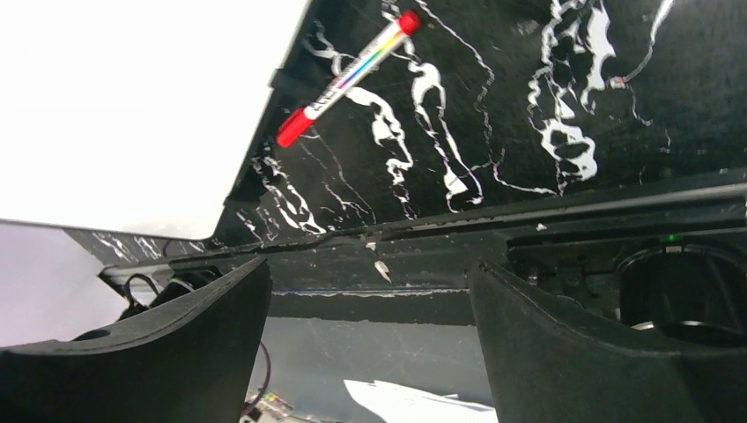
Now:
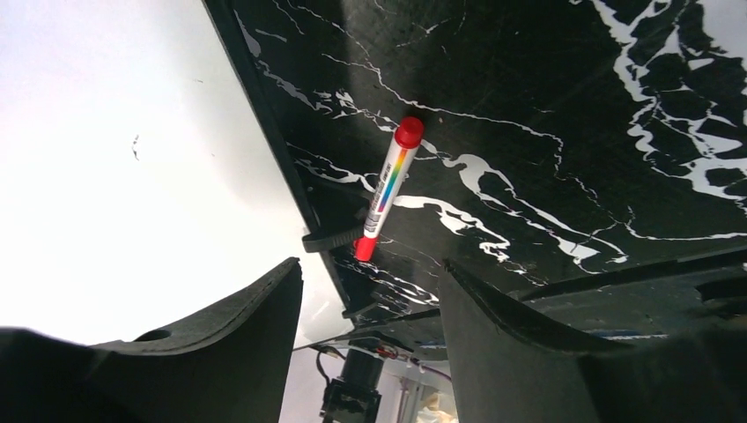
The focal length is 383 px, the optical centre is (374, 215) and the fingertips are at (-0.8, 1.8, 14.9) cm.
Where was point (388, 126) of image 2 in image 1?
[390, 14]
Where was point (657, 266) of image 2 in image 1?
[494, 215]
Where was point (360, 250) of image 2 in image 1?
[287, 131]
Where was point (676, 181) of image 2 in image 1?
[536, 133]
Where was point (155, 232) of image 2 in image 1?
out of view
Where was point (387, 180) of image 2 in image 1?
[367, 56]
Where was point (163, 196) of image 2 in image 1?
out of view
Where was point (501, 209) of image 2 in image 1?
[424, 126]
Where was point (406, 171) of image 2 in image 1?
[380, 63]
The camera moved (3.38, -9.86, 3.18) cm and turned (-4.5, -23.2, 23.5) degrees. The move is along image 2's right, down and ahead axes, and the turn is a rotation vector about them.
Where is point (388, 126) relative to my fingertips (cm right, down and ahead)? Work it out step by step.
Match in image 1: (390, 14)
Lens distortion: small
Corrected for the turn = (390, 14) rotated by (4.5, 23.2, -23.5) degrees = (455, -61)
Parallax in y = -61 - 126 = -187 px
Pixels from centre = -61 - 215 = -276 px
Depth = (focal length * move down - pixels from centre * move ahead) / parallax = (383 * (-9.86) - (-276) * 3.18) / (-187) = (-3776.38 - (-877.68)) / (-187) = -2898.7 / (-187) = 15.5 cm
Right of the camera = (x - centre x) * depth / focal length = (388 - 374) * 15.5 / 383 = 0.6 cm
Down from the camera = (y - centre y) * depth / focal length = (126 - 215) * 15.5 / 383 = -3.6 cm
From the fingertips = (right, down, depth) - fingertips = (0.6, -3.6, 15.5) - (-0.8, 1.8, 14.9) = (1.4, -5.4, 0.6) cm
Would closing now pinch that exact spot? no
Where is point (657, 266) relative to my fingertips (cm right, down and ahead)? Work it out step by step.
Match in image 1: (494, 215)
Lens distortion: small
Corrected for the turn = (494, 215) rotated by (4.5, 23.2, -23.5) degrees = (678, 84)
Parallax in y = 84 - 266 = -182 px
Pixels from centre = 84 - 215 = -131 px
Depth = (focal length * move down - pixels from centre * move ahead) / parallax = (383 * (-9.86) - (-131) * 3.18) / (-182) = (-3776.38 - (-416.58)) / (-182) = -3359.8 / (-182) = 18.5 cm
Right of the camera ≈ 13.9 cm
Down from the camera ≈ 2.5 cm
From the fingertips = (right, down, depth) - fingertips = (13.9, 2.5, 18.5) - (-0.8, 1.8, 14.9) = (14.7, 0.7, 3.6) cm
Would closing now pinch that exact spot? no
